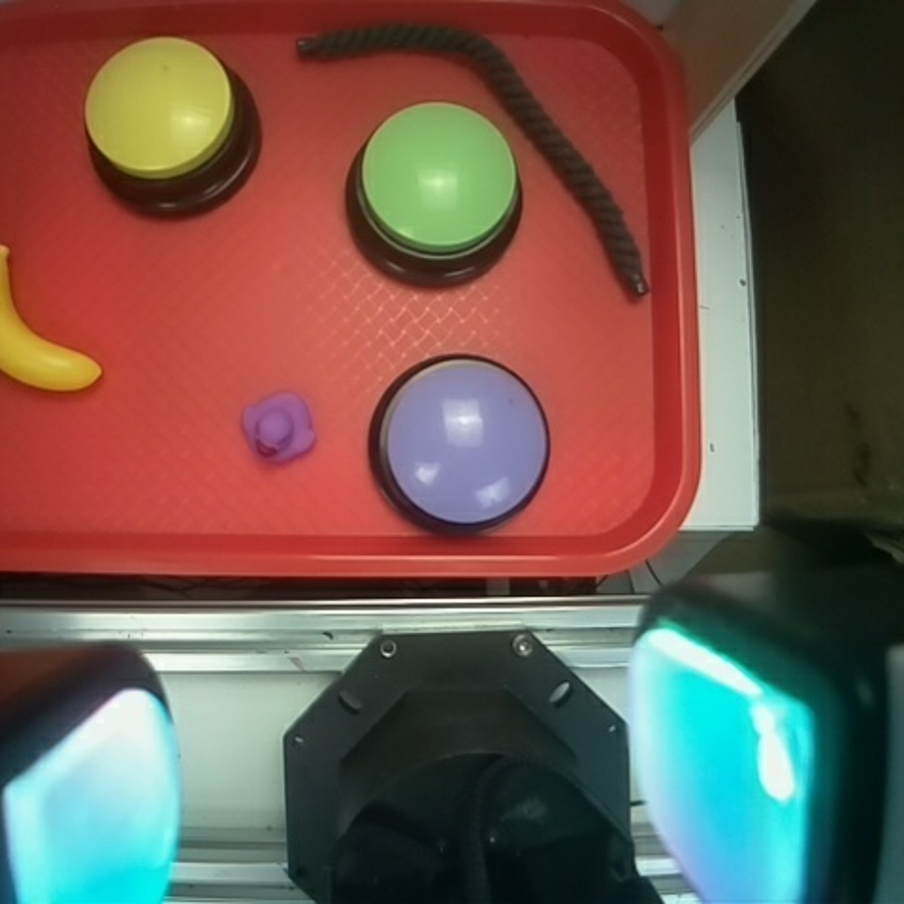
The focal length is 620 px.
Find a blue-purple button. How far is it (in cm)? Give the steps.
Location: (462, 443)
Endpoints: (455, 530), (471, 358)
Span in pixels = √((471 - 455)² + (530 - 358)²) = 173 px
Real span ≈ 7.8 cm
Depth = focal length · real span / span in pixels = 620 · 7.8 / 173 = 28.0 cm
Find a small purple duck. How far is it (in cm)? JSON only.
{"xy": [279, 426], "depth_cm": 28.9}
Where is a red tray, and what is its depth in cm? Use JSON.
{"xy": [209, 509], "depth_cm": 29.9}
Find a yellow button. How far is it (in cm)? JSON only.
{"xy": [166, 117], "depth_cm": 28.0}
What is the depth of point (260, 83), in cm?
31.2
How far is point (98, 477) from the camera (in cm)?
29.9
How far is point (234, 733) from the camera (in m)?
0.295
